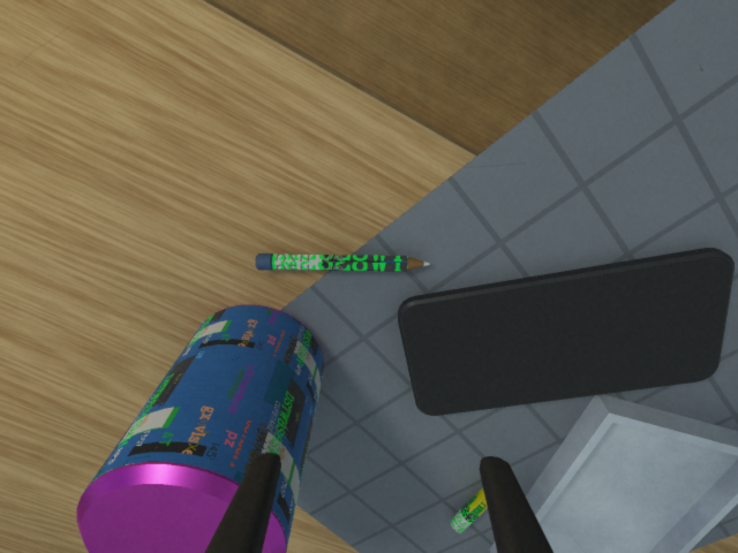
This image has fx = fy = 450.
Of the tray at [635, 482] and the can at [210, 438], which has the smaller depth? The can, I think.
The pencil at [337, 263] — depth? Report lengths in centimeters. Somewhere near 21.6 cm.
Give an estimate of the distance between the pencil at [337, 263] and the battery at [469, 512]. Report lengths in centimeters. Straight line: 19.4 cm.
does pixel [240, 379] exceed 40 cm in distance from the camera No.
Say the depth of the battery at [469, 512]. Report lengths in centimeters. I'd say 29.0 cm.
